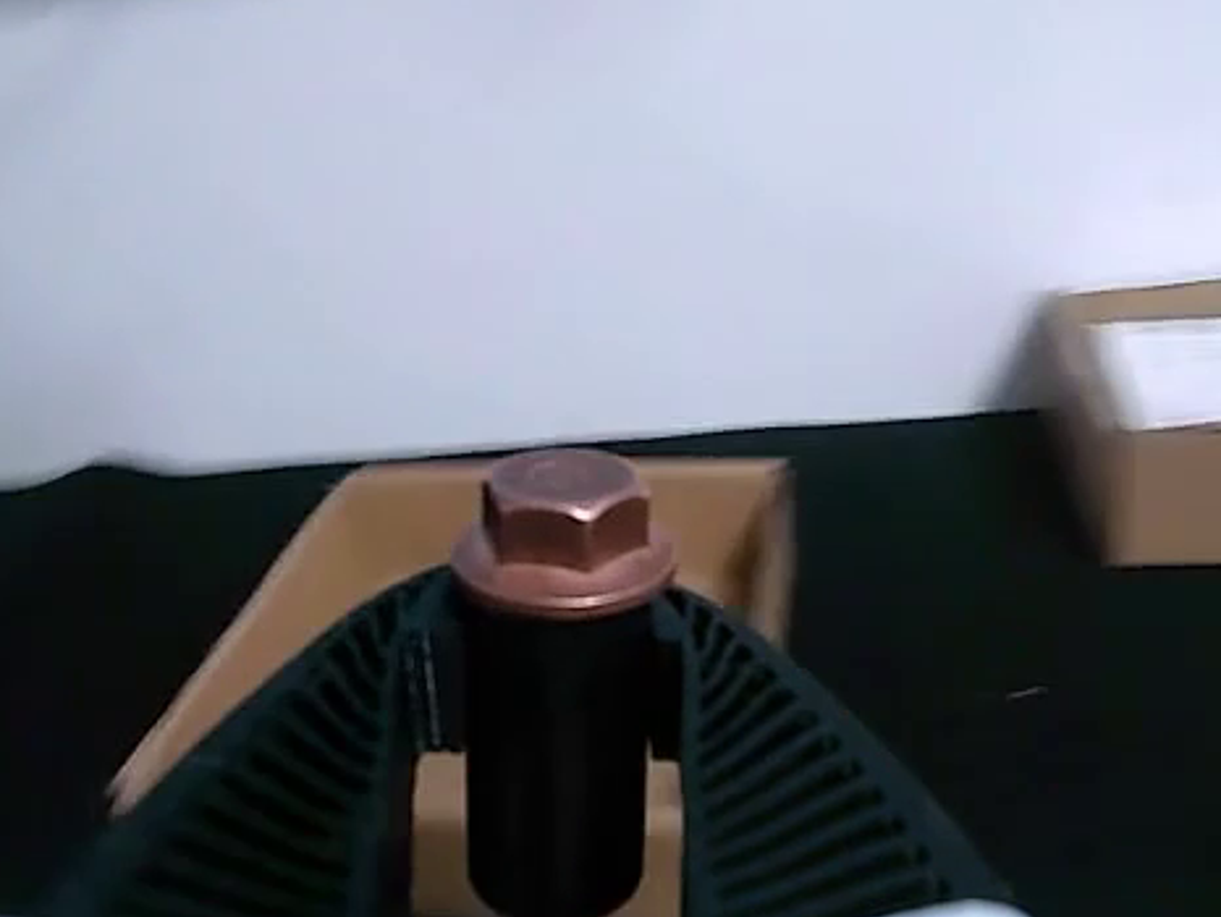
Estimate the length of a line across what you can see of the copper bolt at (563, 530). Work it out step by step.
Real size: about 1.7 cm
Edges: (563, 449), (563, 617)
Size in the image = 617 - 449 = 168 px
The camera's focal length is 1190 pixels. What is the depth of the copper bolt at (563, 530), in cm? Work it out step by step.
Distance = focal length * real size / size in the image = 1190 * 1.7 / 168 = 12.0 cm
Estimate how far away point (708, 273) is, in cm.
45.7
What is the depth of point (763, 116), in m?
0.43
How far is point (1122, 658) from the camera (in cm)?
34.6
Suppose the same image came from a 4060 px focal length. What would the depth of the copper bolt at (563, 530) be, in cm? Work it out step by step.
Distance = focal length * real size / size in the image = 4060 * 1.7 / 168 = 41.1 cm
